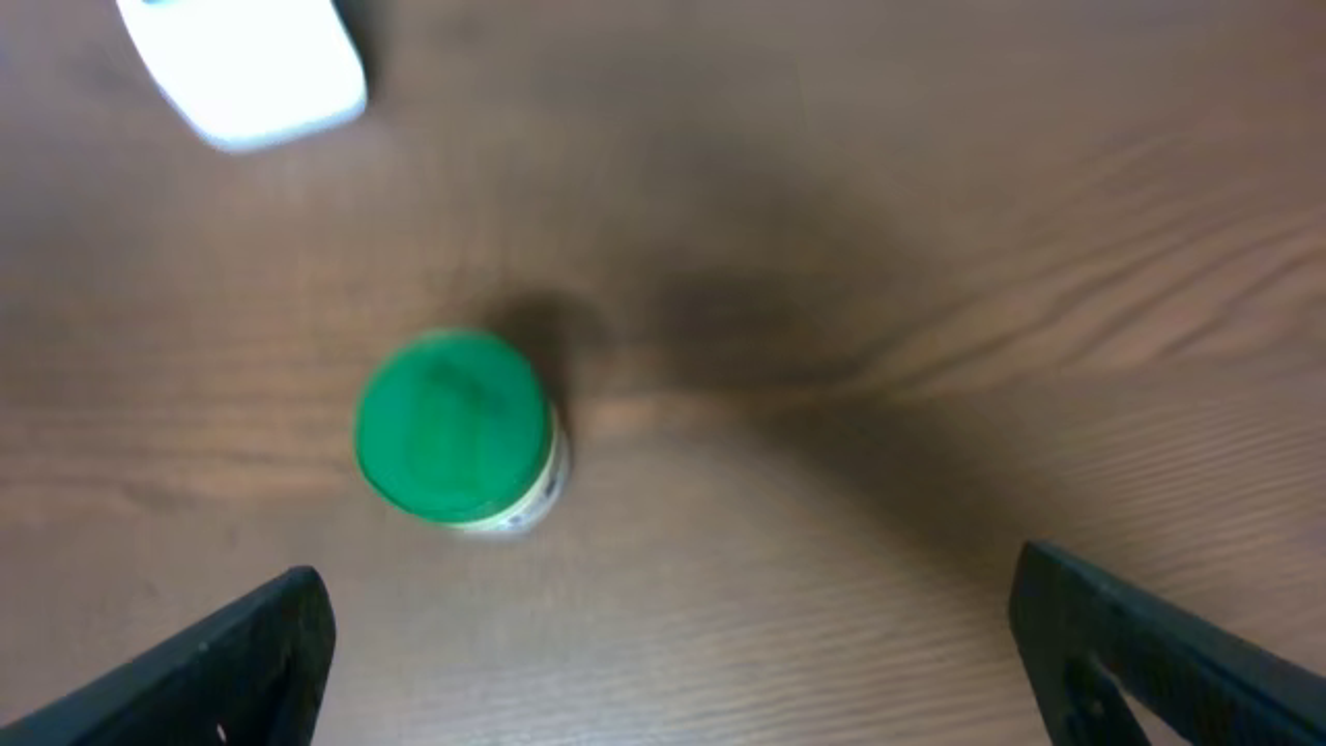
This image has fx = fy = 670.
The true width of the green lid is 65 millimetres.
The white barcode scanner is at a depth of 325 millimetres.
